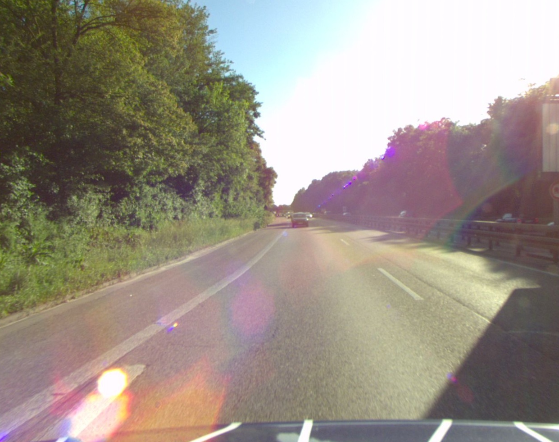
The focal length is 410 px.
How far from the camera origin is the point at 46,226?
1379 cm

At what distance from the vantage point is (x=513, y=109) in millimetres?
46506

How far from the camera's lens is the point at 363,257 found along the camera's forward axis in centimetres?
1440

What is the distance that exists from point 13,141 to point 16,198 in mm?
4106

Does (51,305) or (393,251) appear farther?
(393,251)

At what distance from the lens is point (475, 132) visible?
174 feet

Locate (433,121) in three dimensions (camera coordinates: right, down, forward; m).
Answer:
(30.35, -19.37, 77.50)

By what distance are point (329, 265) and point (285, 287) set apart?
3.75 m

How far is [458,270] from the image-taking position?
10.6 metres

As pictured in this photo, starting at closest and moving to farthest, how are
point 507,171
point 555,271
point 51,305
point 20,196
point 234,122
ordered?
1. point 51,305
2. point 555,271
3. point 20,196
4. point 234,122
5. point 507,171

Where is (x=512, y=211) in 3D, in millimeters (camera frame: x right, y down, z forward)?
(25321, -1003, 42286)

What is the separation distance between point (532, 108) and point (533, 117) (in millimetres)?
3109

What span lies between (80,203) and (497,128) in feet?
156

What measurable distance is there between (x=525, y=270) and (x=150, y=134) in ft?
46.5

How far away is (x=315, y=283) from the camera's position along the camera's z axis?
976cm

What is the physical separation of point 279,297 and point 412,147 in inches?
2840

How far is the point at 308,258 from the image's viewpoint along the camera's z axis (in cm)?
1496

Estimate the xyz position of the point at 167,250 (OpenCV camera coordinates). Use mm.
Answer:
(-4130, 1099, 15850)

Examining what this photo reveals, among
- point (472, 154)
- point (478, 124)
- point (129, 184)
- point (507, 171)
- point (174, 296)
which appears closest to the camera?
point (174, 296)

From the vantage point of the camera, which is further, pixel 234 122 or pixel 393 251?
pixel 234 122

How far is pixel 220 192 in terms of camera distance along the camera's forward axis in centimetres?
4491

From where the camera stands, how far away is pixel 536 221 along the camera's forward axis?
1009 inches

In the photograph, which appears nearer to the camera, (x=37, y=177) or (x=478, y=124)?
(x=37, y=177)
